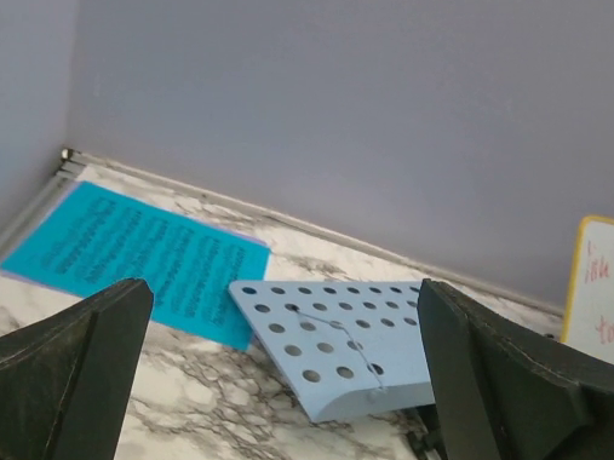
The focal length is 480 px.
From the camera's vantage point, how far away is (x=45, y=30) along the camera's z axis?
57.1 centimetres

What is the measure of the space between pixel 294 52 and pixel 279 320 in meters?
0.375

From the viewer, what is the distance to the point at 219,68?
69.1 centimetres

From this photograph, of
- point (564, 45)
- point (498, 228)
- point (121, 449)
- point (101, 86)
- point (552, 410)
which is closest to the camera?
point (552, 410)

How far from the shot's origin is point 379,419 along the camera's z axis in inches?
22.23

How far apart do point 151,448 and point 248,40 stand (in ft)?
1.729

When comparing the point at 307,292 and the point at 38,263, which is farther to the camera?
the point at 307,292

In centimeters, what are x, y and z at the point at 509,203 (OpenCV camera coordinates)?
(34.7, -4.5, 81.3)

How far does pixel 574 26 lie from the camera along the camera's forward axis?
2.100 ft

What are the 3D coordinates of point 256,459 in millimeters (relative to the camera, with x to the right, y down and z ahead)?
(-50, 228, 468)

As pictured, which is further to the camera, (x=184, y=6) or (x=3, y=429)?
(x=184, y=6)

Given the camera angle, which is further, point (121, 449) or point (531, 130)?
point (531, 130)

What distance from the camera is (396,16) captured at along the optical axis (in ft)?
2.102

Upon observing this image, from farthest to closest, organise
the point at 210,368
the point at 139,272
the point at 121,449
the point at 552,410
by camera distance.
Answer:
the point at 139,272
the point at 210,368
the point at 121,449
the point at 552,410

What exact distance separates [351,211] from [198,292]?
13.02 inches

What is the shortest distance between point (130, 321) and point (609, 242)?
75.4 centimetres

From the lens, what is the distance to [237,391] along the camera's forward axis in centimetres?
52.1

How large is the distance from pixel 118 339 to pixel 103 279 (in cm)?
48.8

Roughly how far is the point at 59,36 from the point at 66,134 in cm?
18.0

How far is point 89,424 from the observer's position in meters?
0.108

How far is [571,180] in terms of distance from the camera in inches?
30.86

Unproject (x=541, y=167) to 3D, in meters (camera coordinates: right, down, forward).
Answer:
(0.382, -0.101, 0.770)

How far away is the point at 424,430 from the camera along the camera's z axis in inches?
22.65
